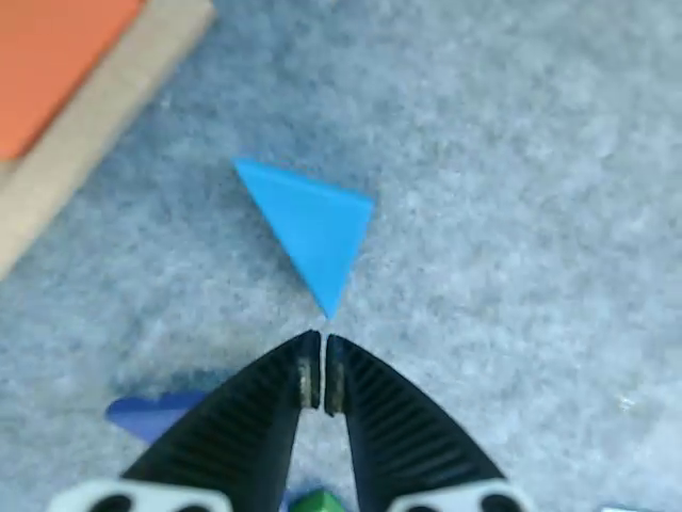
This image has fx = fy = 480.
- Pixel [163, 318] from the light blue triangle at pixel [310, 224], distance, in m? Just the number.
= 0.053
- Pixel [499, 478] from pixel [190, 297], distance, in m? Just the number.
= 0.092
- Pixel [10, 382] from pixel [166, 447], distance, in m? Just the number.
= 0.089
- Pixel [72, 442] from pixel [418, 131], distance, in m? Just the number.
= 0.139
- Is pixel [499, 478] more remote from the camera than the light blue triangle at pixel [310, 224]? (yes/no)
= no
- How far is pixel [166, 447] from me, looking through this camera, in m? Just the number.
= 0.083
